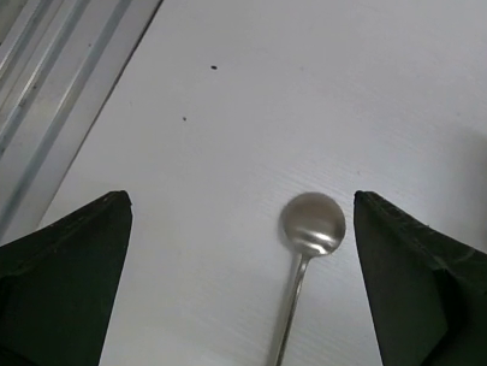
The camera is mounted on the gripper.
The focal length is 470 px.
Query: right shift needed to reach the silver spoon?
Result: Yes
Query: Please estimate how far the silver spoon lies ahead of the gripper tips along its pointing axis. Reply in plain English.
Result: 10.7 cm from the fingertips.
